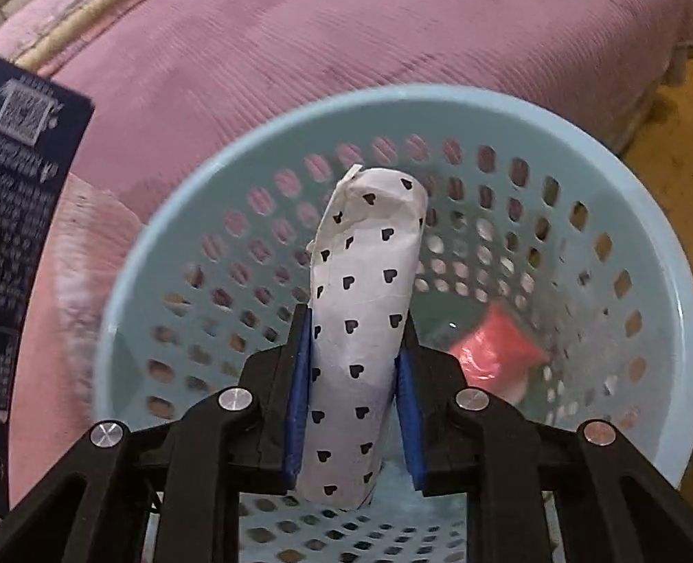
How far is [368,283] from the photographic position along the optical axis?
0.11 metres

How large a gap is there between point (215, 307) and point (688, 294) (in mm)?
254

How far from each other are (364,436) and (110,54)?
1247 millimetres

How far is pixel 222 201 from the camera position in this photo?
0.789 feet

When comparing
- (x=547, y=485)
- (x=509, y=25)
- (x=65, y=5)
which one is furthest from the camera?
(x=65, y=5)

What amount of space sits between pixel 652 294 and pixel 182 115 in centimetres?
66.0

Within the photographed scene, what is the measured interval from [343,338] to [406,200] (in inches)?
1.60

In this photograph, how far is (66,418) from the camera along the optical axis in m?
0.17

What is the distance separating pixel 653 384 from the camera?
132 mm

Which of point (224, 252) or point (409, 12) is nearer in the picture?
point (224, 252)

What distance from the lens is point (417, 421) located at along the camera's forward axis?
0.08 meters

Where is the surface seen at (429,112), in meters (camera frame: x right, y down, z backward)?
(0.045, -0.090, -0.212)

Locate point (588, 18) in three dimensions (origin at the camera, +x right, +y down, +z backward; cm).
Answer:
(36.5, -37.6, -46.3)

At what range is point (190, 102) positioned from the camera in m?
0.61

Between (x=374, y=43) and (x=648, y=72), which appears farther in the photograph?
(x=648, y=72)

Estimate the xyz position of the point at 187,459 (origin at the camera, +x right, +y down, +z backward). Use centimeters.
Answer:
(-2.8, 3.2, -6.7)

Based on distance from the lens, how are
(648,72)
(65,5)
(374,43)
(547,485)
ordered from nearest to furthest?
1. (547,485)
2. (374,43)
3. (648,72)
4. (65,5)

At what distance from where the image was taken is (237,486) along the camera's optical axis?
73 mm

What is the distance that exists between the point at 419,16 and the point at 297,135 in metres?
0.46

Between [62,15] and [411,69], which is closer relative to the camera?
[411,69]

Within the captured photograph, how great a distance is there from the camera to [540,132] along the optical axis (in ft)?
0.59

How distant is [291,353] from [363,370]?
0.064ft

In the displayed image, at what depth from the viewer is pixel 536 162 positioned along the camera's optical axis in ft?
0.64
